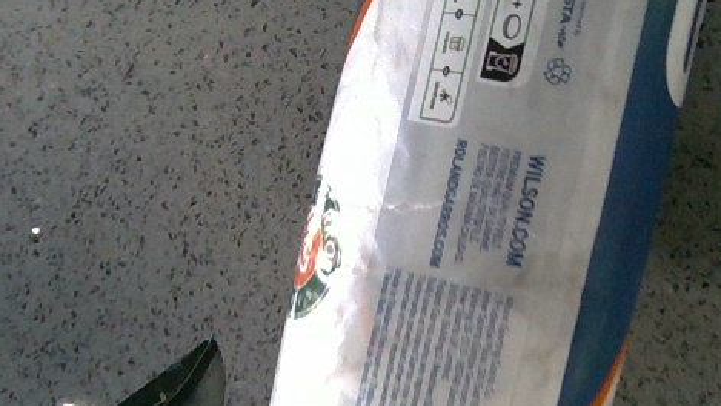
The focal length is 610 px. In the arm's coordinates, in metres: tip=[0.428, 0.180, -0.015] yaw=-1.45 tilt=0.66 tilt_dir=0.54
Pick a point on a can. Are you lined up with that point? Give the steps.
Can: at (472, 254)
Spot straight below the gripper: (468, 359)
Gap right in the image ≈ 0.001 m
Gap up in the image ≈ 0.017 m
Image right, in the arm's axes = (cos(yaw), sin(yaw)) = (cos(-1.45), sin(-1.45)) = (0.121, -0.993)
Image up, in the arm's axes = (-sin(yaw), cos(yaw)) = (0.993, 0.121)
Move = gap right × image right + gap up × image up = 0.001 × (0.121, -0.993) + 0.017 × (0.993, 0.121) = (0.017, 0.001) m
Goal = tip + move = (0.428, 0.180) + (0.017, 0.001) = (0.445, 0.181) m
Length of the move = √(0.017² + 0.001²) = 0.017 m
Lined up (within 0.02 m)? 0.017 < 0.02, so yes
